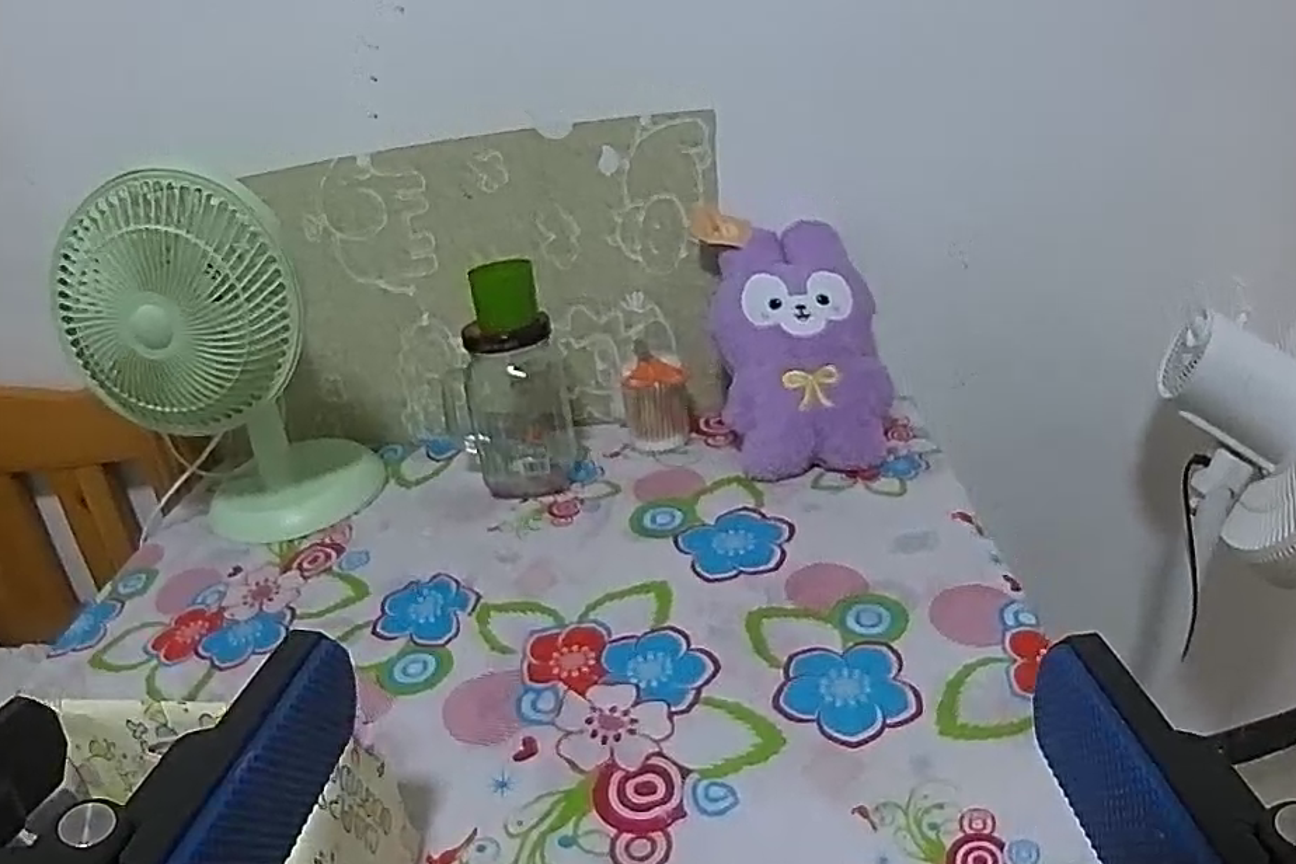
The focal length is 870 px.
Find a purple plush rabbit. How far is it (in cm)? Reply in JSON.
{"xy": [802, 348], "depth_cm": 68.5}
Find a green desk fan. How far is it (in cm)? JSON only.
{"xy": [197, 337], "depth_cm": 55.5}
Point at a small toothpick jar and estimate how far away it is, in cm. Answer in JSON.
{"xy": [654, 410], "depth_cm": 74.6}
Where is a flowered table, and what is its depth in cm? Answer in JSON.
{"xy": [780, 840], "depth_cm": 36.2}
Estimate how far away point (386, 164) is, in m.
0.739
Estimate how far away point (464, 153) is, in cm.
73.9
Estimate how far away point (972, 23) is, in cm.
70.1
